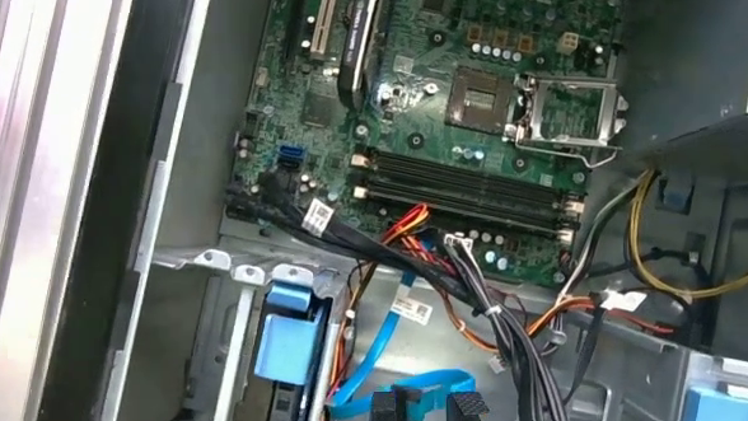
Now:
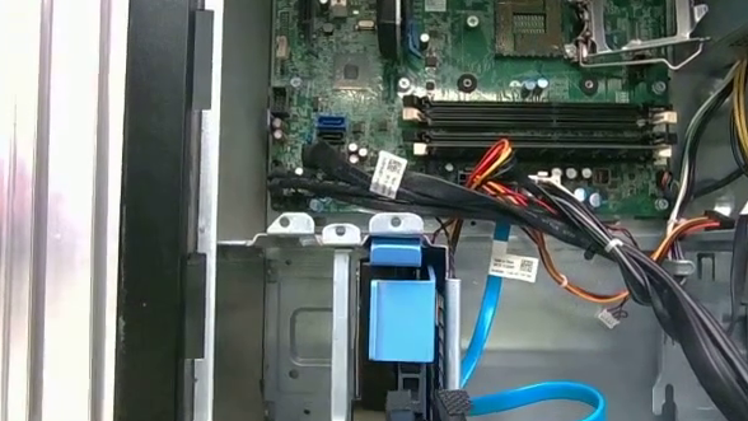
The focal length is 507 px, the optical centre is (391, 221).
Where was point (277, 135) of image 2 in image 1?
[242, 154]
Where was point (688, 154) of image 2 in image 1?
[591, 239]
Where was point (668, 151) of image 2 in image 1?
[568, 237]
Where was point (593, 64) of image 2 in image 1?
[526, 147]
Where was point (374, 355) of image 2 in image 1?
[258, 372]
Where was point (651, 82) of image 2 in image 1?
[574, 171]
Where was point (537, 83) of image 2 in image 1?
[475, 154]
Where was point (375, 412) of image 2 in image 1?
[251, 415]
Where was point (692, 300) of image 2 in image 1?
[543, 370]
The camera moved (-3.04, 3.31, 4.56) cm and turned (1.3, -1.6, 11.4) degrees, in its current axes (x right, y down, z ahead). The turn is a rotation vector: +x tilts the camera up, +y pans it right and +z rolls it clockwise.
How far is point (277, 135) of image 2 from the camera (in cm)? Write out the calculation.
Match in image 1: (242, 154)
Lens distortion: small
With the camera's turn undone = (242, 154) rotated by (-1.3, 1.6, -11.4) degrees = (248, 195)
Parallax in y = 195 - 135 = 60 px
Pixels from centre = 195 - 221 = -26 px
Depth = (focal length · move down - pixels from centre · move ahead) / parallax = (507 · 3.31 - (-26) · 4.56) / 60 = (1678.17 - (-118.56)) / 60 = 1796.73 / 60 = 29.9 cm
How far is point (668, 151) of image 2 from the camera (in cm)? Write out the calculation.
Match in image 1: (568, 237)
Lens distortion: small
With the camera's turn undone = (568, 237) rotated by (-1.3, 1.6, -11.4) degrees = (585, 212)
Parallax in x = 585 - 668 = -83 px
Pixels from centre = 585 - 391 = 194 px
Depth = (focal length · move right - pixels from centre · move ahead) / parallax = (507 · (-3.04) - 194 · 4.56) / (-83) = (-1541.28 - 884.64) / (-83) = -2425.92 / (-83) = 29.2 cm
